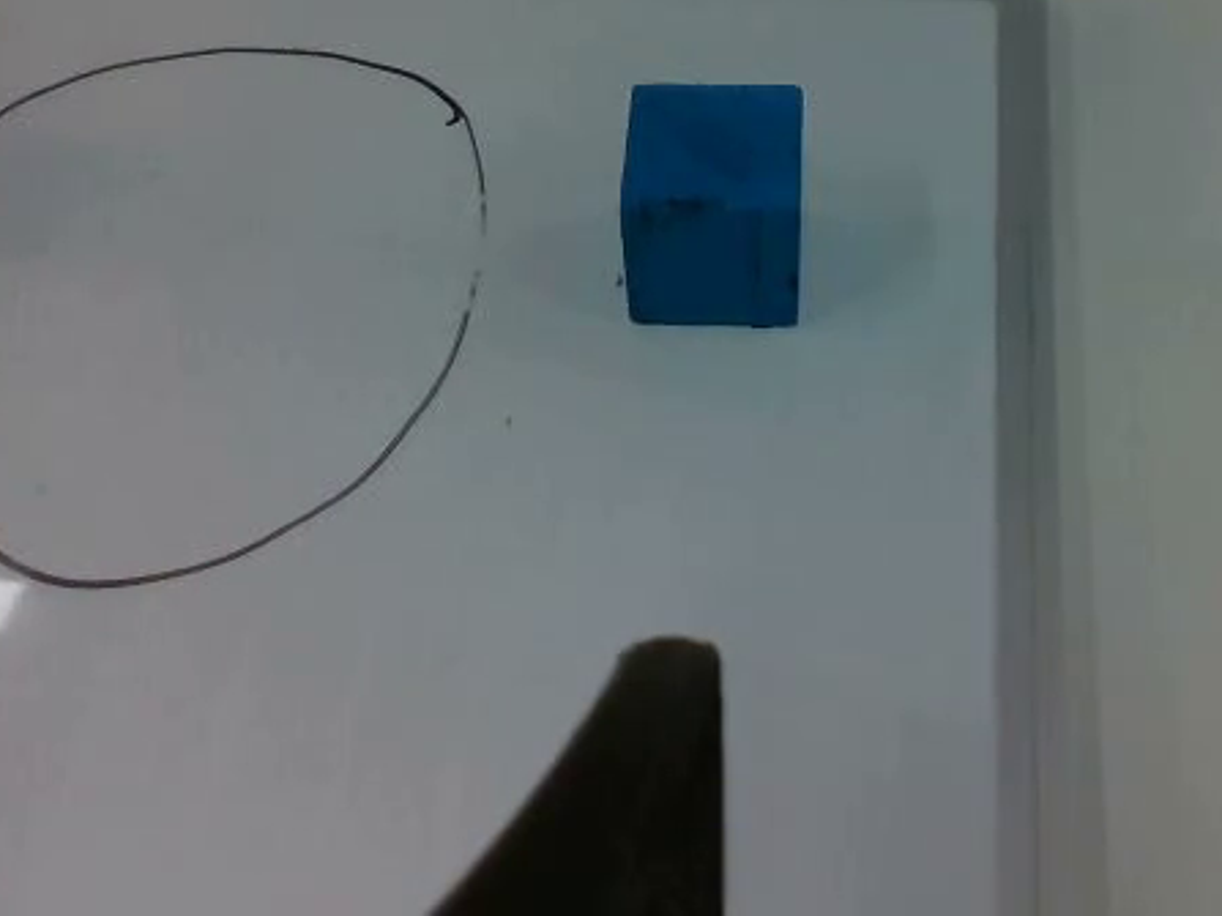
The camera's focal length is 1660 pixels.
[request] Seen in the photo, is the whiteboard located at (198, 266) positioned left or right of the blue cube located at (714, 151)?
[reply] left
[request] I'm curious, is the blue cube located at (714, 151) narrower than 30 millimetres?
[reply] No.
